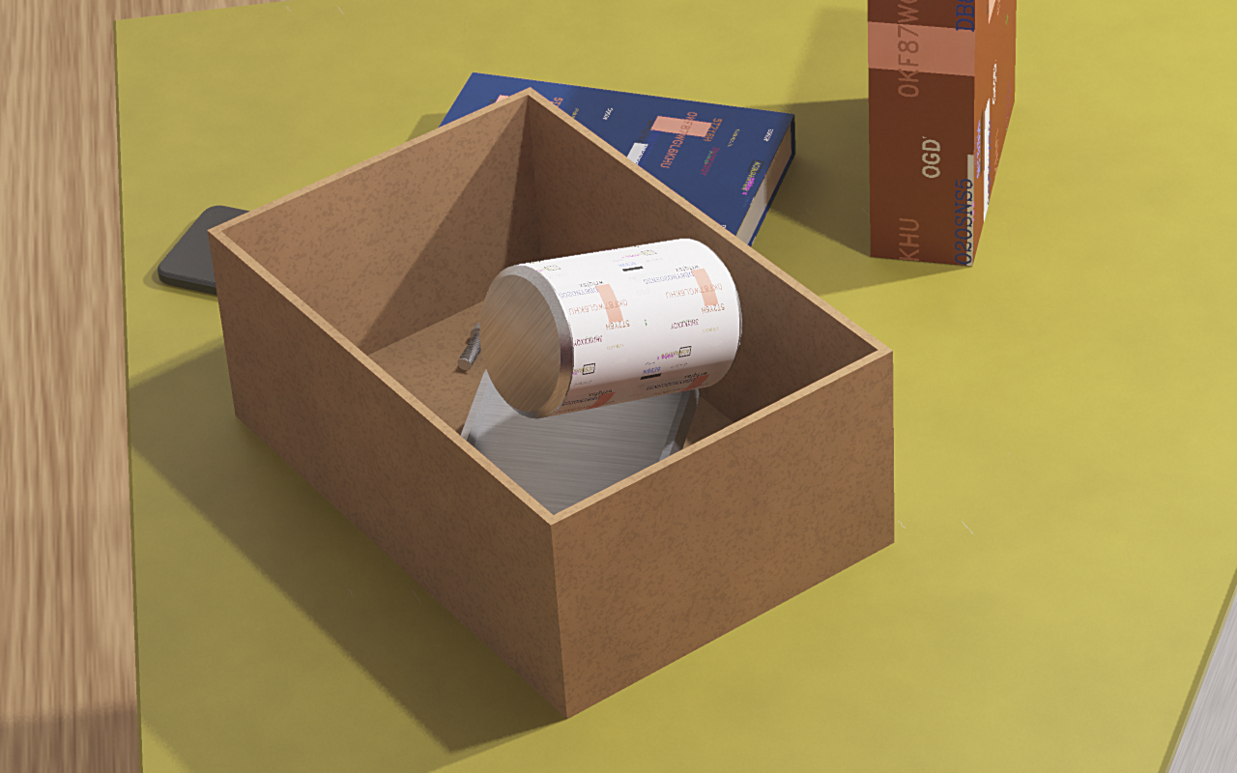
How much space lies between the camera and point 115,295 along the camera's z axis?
126.55 inches

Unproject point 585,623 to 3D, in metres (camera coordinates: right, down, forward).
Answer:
(-0.015, 0.110, 1.675)

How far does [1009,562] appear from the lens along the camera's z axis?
1772mm

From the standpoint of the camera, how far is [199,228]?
2020 millimetres

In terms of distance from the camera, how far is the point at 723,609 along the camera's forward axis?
1732 mm

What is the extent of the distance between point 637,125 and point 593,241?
15.1 cm

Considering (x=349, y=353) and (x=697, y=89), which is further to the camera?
(x=697, y=89)

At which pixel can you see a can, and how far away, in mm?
(610,328), 1705 mm

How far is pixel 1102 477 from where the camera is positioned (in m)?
1.820

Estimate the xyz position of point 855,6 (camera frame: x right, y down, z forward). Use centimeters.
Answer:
(14.3, -23.0, 218.2)

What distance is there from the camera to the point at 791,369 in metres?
1.793

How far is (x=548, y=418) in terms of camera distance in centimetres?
182.1

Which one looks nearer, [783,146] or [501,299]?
[501,299]

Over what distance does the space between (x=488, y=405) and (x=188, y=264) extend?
244 mm

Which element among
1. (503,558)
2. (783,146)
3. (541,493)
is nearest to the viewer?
(503,558)

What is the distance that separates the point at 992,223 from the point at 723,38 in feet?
0.815

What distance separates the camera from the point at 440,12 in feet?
7.222

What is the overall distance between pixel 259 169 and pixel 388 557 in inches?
14.15
